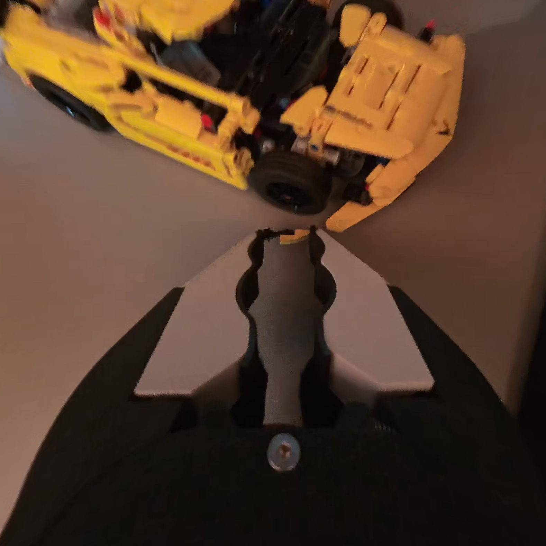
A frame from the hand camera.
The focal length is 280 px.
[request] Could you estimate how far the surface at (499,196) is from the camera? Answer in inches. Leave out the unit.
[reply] 5.8
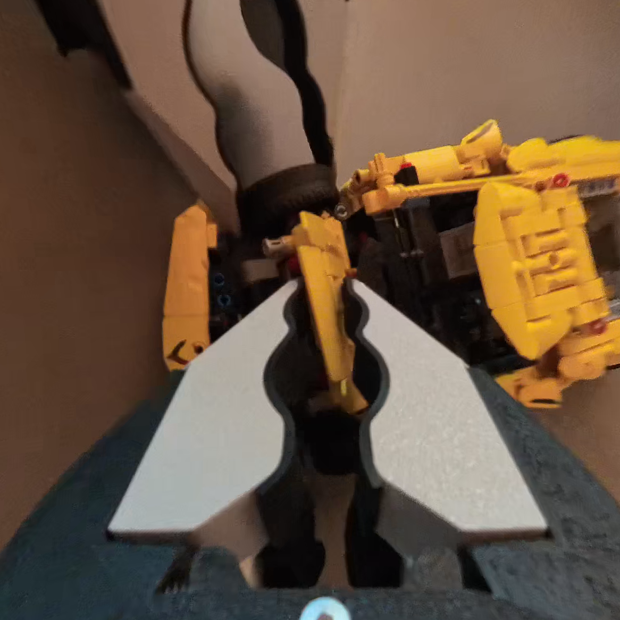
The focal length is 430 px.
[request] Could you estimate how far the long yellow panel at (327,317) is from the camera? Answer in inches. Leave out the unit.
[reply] 5.2
